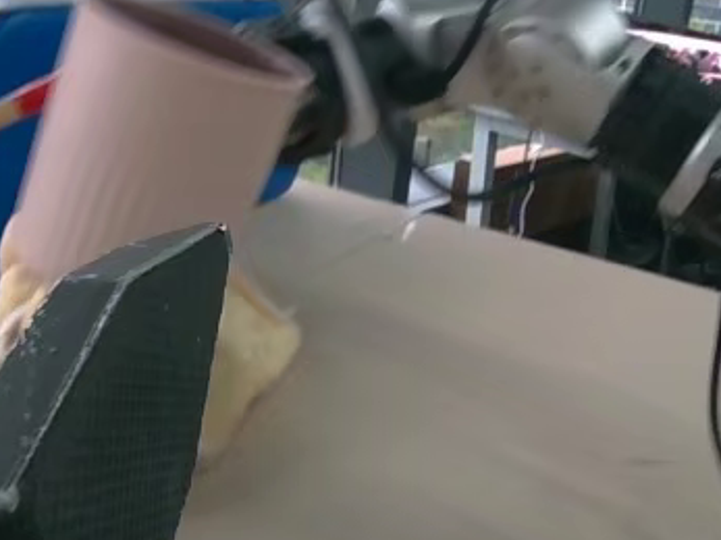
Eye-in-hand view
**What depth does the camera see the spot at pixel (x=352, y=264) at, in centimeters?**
63.4 centimeters.

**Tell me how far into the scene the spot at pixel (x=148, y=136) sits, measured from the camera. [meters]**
0.298 meters.

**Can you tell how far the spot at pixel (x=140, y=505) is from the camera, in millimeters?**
77 millimeters.

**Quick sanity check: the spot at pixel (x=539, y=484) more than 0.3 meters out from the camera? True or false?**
True.

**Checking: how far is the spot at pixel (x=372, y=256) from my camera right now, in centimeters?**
65.7 centimeters.

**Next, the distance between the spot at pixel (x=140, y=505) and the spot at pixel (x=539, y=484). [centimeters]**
34.3 centimeters.

